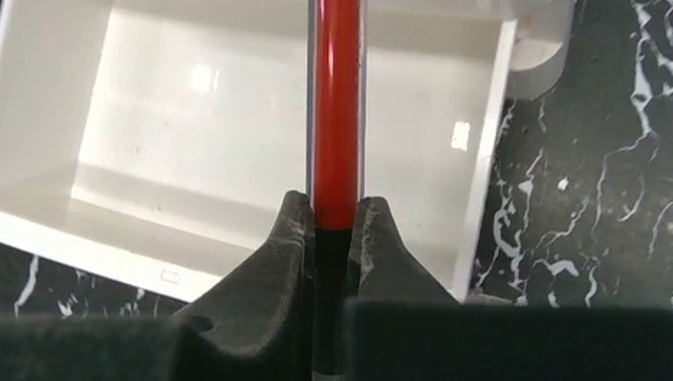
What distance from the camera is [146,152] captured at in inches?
13.76

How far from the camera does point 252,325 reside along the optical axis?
0.248 feet

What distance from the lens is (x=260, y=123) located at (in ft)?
1.08

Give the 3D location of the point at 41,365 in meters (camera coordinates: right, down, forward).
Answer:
(-0.015, 0.009, 0.034)

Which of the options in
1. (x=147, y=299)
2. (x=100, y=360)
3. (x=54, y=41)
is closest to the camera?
(x=100, y=360)

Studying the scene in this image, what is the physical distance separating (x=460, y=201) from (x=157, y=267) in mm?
138

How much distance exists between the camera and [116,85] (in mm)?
356

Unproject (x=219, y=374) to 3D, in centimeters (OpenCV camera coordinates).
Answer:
(-0.8, 1.3, 4.7)

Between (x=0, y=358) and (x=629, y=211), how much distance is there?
1.188ft

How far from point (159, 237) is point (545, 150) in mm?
220

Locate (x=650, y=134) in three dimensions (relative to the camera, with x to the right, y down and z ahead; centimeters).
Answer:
(17.9, -3.2, 34.4)

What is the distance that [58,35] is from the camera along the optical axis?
32.7cm

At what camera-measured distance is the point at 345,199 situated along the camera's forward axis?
0.441 feet

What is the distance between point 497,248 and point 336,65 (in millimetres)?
270

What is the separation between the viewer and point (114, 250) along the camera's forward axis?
277mm

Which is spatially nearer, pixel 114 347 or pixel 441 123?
pixel 114 347

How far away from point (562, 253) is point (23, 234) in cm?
27.9

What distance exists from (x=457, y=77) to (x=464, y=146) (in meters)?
0.04

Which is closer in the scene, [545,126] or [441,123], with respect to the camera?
[441,123]

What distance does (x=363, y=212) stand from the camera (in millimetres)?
128

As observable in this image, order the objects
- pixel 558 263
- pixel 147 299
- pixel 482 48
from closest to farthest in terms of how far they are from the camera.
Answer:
pixel 482 48
pixel 558 263
pixel 147 299

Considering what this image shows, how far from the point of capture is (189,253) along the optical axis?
292mm
